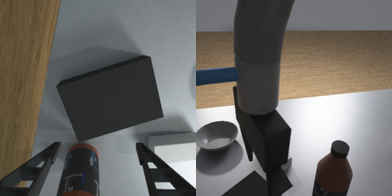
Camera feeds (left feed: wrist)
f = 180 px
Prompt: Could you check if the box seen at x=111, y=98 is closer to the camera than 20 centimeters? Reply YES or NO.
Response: NO

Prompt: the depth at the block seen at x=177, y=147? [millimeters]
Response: 325

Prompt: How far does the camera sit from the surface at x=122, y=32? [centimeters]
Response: 29.8

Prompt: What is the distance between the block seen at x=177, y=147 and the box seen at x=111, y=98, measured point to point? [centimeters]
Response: 16.1

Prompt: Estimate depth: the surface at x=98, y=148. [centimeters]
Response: 36.4

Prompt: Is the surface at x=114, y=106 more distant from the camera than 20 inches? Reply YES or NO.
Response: NO

